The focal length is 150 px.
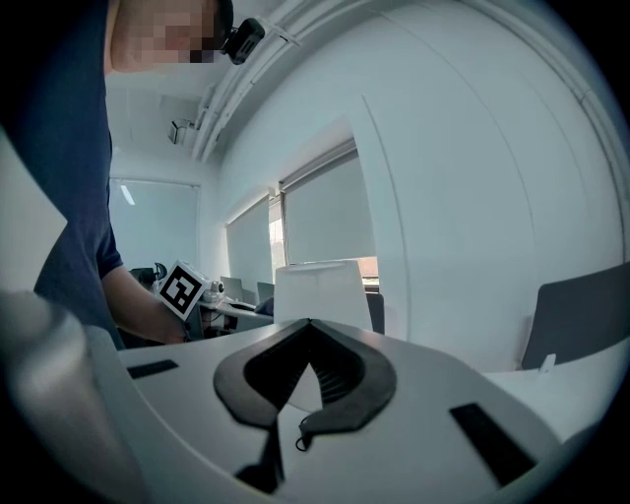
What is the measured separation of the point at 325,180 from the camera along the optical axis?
2.824 feet

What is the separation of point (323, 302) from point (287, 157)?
950 millimetres

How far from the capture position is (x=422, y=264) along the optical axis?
0.410 metres

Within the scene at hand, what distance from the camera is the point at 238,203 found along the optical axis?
1401mm

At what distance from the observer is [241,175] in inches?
51.95

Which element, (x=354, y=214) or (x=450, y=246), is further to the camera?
(x=354, y=214)

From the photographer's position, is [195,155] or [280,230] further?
[195,155]

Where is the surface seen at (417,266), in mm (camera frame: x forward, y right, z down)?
(419, 328, 54)

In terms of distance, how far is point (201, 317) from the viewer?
0.168m

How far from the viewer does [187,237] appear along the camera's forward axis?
168.1 cm

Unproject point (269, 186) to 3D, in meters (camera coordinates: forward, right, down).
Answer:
(1.167, -0.387, -0.529)

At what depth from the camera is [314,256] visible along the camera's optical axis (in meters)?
0.935

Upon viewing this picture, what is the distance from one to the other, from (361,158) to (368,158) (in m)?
0.029

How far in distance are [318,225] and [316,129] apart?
21.60 inches

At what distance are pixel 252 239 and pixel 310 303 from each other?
4.704 ft

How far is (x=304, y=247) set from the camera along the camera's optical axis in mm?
990
